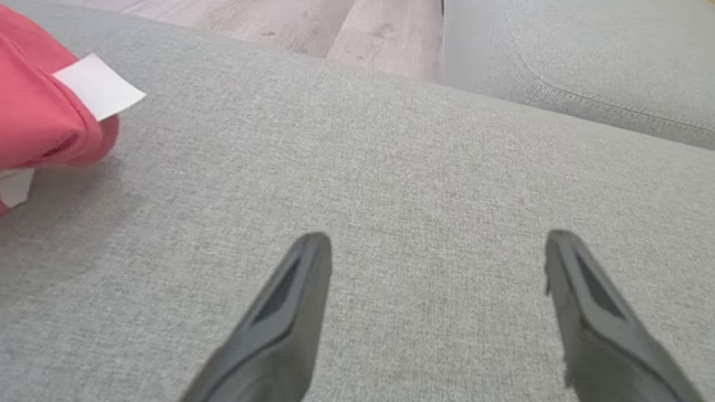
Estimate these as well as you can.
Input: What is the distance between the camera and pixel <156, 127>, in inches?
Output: Roughly 11in.
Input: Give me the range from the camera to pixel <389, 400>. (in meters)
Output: Roughly 0.17m.
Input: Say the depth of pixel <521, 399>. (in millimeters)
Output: Roughly 177mm.
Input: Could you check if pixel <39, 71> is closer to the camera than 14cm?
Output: No.
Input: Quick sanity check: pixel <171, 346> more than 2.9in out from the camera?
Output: Yes.
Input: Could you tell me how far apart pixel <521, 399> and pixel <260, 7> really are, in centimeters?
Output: Roughly 145cm.
